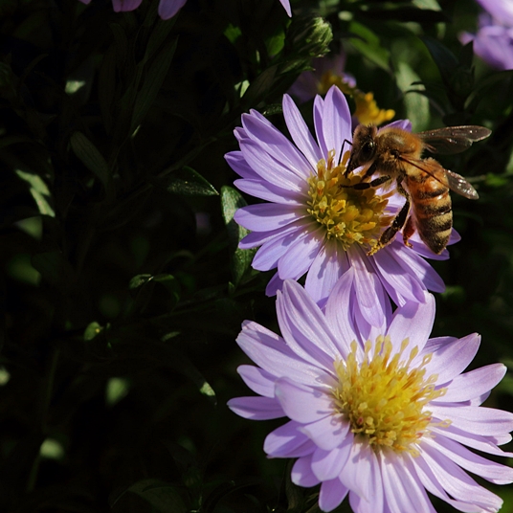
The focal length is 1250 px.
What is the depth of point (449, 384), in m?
0.121
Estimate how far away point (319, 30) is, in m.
0.121
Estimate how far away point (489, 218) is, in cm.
15.0
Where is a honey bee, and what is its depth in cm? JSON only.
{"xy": [415, 176], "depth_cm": 12.8}
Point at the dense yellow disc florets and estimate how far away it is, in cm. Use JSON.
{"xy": [386, 395], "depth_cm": 11.8}
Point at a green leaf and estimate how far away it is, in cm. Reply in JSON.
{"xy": [235, 233], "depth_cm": 11.8}
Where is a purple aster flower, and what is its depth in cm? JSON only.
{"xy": [378, 412], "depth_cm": 11.7}
